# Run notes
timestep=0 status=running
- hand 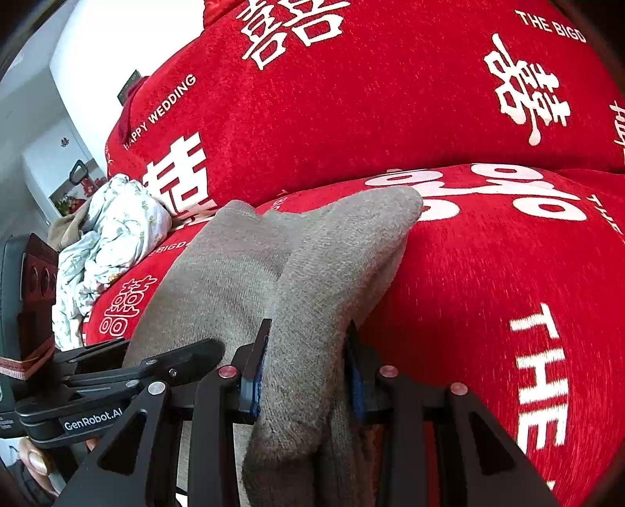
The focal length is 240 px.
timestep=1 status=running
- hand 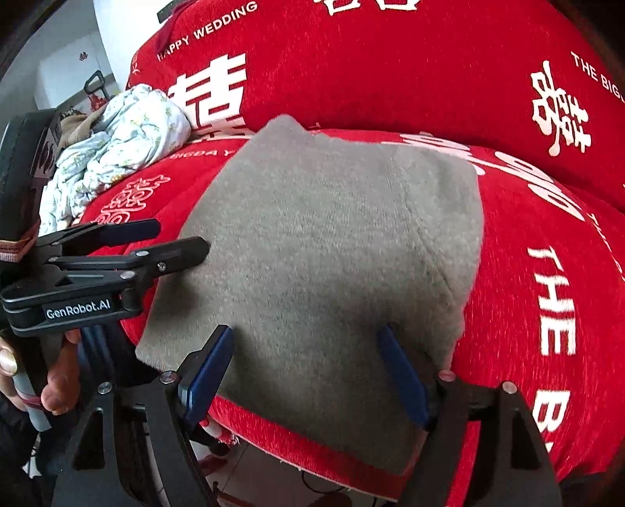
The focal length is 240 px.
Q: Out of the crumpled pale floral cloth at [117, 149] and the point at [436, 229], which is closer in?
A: the point at [436, 229]
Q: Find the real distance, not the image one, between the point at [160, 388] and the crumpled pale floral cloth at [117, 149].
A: 30.4 inches
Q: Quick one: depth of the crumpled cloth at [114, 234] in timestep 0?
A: 22.7 inches
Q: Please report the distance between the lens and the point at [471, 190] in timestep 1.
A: 5.2 inches
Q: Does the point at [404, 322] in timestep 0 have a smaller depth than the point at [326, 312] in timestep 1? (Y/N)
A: N
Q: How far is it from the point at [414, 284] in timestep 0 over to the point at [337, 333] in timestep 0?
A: 4.8 inches
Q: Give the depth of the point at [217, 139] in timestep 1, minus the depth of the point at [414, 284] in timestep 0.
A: 15.9 inches
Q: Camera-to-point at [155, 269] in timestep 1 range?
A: 4.3 inches
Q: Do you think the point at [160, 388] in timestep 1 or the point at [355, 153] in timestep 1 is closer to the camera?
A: the point at [160, 388] in timestep 1
